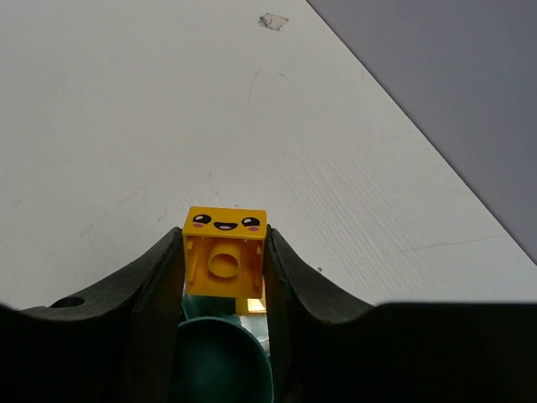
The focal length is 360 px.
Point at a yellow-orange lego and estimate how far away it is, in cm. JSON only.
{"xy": [223, 238], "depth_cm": 13.9}
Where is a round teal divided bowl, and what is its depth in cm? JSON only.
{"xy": [226, 360], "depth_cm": 17.4}
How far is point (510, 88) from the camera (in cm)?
26.7
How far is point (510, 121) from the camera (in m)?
0.28
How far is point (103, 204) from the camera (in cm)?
30.9
